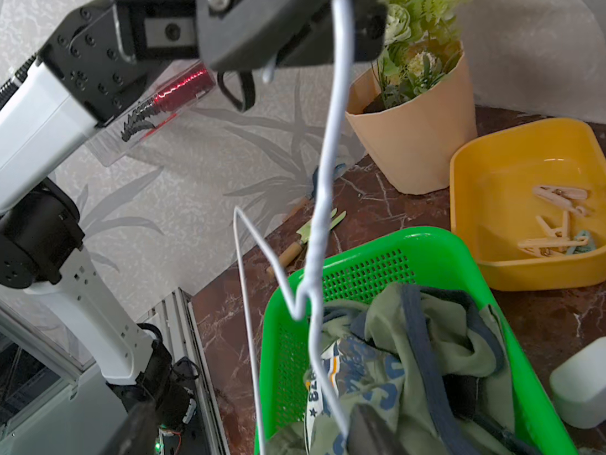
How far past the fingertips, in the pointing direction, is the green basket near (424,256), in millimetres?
about 339 millimeters
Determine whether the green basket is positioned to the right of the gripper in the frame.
yes
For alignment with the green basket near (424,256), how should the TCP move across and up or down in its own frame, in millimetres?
right by 222 millimeters, then down by 177 millimeters
